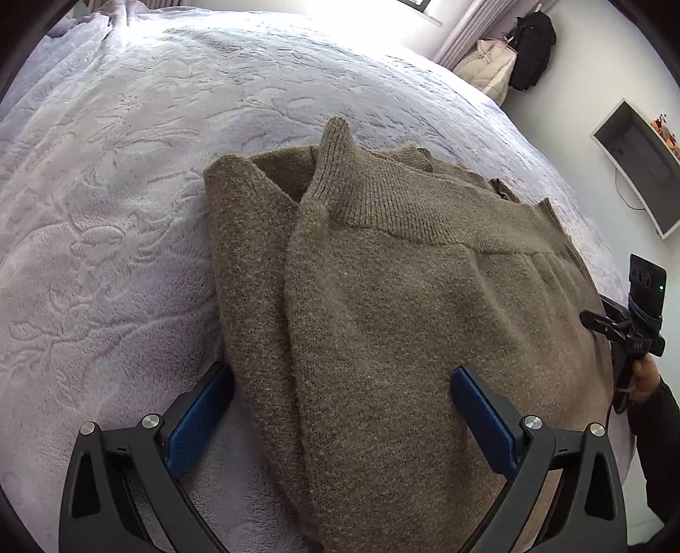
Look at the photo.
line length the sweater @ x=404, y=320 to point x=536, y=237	215 millimeters.
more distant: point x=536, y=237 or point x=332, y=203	Point x=536, y=237.
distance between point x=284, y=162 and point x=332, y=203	41 millimeters.
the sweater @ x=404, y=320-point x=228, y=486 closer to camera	Point x=228, y=486.
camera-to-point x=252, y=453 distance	77 millimeters.
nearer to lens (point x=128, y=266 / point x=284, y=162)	Point x=128, y=266.
